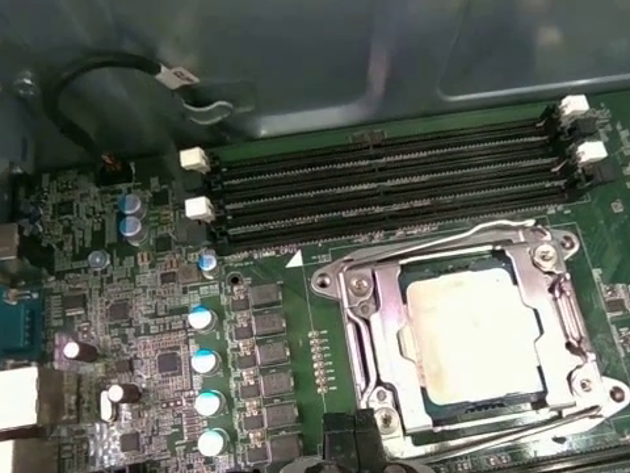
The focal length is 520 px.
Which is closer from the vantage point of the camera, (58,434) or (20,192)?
(58,434)

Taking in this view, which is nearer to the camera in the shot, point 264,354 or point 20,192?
point 264,354

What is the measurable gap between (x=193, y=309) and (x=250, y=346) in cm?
2.4

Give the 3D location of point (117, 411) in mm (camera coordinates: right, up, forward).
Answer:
(-67, -60, 178)

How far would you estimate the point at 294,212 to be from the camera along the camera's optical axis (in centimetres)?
19.8

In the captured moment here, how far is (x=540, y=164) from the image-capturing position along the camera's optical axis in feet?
0.666

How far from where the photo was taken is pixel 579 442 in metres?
0.173

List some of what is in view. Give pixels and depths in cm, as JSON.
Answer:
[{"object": "cpu cover", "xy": [550, 305], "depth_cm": 18.3}]

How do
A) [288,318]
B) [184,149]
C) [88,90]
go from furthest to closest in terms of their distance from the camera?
1. [184,149]
2. [288,318]
3. [88,90]

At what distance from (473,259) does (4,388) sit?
0.520ft

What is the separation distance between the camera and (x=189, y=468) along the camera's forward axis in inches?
6.81

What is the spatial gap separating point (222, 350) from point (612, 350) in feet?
0.456

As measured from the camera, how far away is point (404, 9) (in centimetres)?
15.9

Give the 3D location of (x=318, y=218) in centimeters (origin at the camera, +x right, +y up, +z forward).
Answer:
(0.1, 0.7, 20.0)

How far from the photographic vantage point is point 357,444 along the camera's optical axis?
5.07 inches

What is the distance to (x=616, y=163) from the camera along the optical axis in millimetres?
208

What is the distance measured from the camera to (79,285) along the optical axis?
193 millimetres

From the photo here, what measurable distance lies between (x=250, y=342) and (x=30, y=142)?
0.326 ft
